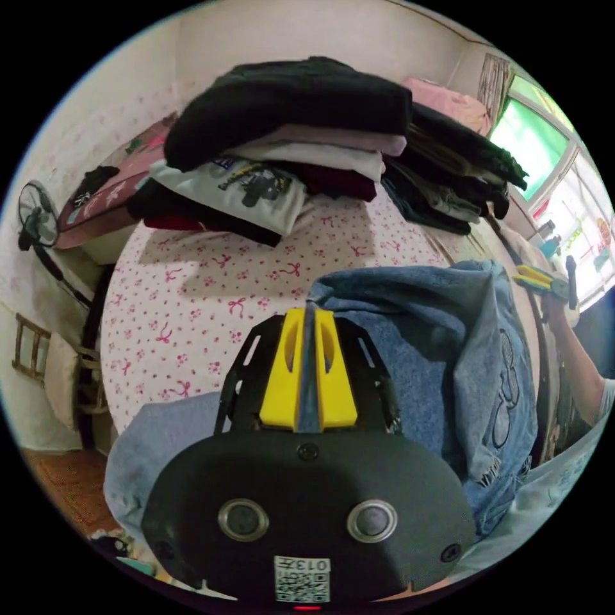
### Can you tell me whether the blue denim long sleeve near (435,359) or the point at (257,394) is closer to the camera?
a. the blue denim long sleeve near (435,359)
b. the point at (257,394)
b

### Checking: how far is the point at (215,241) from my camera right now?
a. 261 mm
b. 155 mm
a

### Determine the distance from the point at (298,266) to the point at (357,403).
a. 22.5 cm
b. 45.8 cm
a

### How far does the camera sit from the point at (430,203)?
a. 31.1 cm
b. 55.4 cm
a

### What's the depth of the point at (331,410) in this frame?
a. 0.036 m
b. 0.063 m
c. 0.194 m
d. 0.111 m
b

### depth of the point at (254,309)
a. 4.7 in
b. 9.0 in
b

